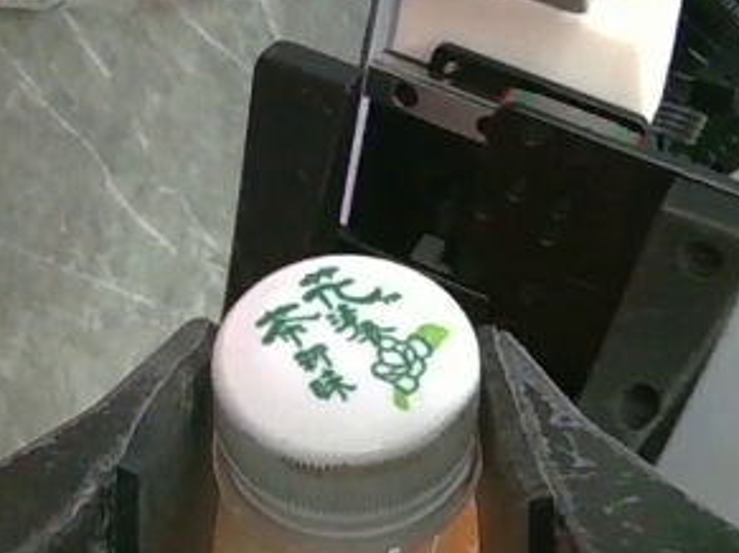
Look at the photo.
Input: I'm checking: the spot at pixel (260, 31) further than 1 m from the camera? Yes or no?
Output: No.
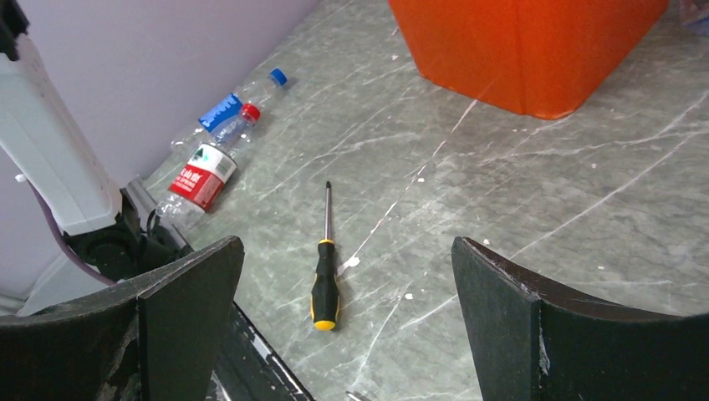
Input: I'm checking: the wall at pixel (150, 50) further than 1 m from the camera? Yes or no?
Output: No.
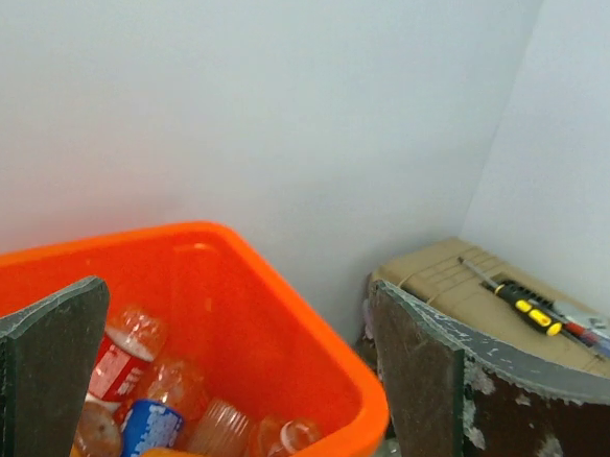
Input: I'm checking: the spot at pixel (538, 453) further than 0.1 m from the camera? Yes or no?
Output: No.
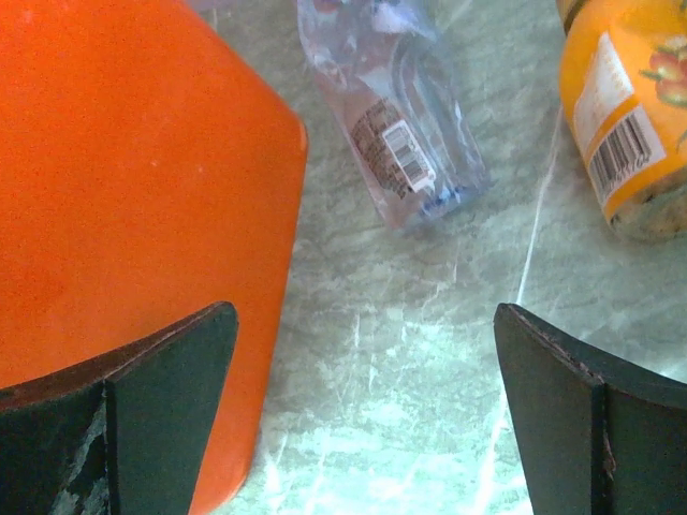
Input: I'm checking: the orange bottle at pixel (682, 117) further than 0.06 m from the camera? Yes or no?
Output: Yes.
